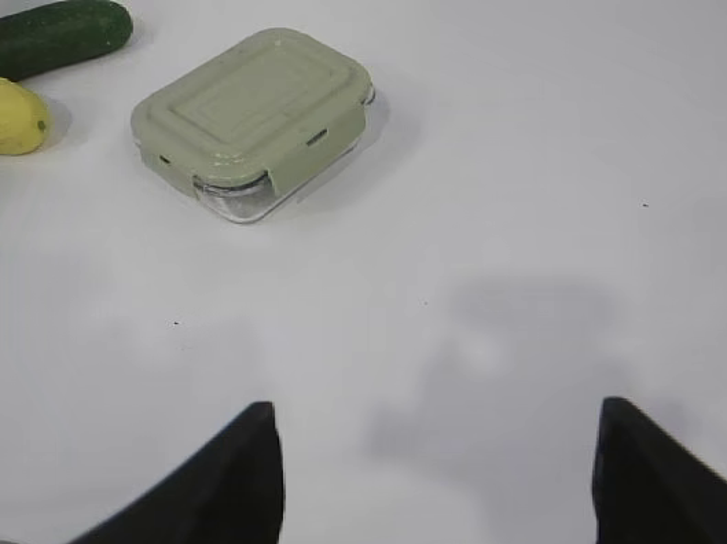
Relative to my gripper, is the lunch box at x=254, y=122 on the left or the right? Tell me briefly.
Left!
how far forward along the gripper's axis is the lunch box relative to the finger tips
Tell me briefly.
Roughly 32.3cm ahead of the tips.
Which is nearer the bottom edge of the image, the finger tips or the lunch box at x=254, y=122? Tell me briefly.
The finger tips are closer to the bottom edge than the lunch box at x=254, y=122.
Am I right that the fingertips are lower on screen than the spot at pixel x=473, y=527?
No.
